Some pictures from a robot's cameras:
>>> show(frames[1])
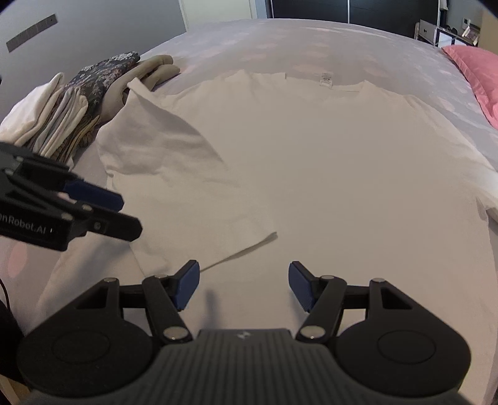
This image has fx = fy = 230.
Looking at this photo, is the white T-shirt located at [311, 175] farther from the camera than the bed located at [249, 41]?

No

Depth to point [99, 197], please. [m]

0.173 m

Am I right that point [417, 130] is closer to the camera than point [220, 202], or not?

No

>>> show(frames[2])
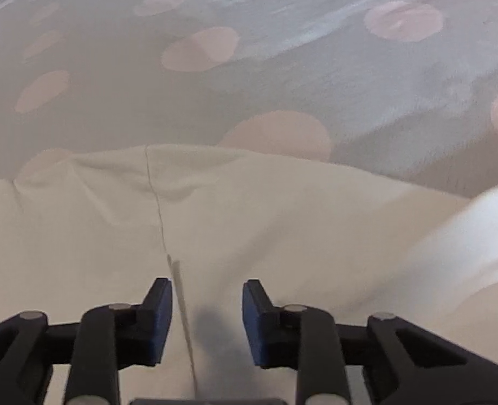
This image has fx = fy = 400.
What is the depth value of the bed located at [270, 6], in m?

0.363 m

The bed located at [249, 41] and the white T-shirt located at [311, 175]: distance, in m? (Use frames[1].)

0.743 m

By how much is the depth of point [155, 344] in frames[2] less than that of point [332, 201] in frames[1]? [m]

0.130 m

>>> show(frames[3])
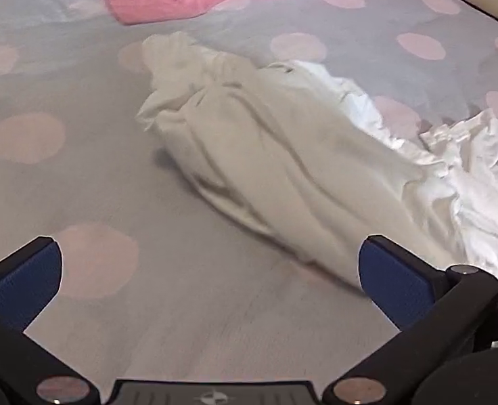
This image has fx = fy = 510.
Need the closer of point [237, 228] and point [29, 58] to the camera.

Point [237, 228]

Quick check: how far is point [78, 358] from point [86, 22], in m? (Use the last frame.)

0.439 m

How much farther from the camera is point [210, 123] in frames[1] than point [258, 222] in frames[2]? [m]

0.109 m

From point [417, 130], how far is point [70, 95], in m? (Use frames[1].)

0.639 m

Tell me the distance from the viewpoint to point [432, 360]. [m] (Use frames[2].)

0.076 m

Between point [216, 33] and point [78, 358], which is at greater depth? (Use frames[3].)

Point [216, 33]

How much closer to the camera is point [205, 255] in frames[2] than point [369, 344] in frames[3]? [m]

0.104 m

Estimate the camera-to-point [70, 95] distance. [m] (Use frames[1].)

0.325 m

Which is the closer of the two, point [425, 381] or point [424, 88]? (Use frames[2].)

Point [425, 381]

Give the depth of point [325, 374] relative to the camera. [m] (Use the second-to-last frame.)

0.069 m

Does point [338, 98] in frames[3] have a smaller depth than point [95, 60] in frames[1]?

Yes

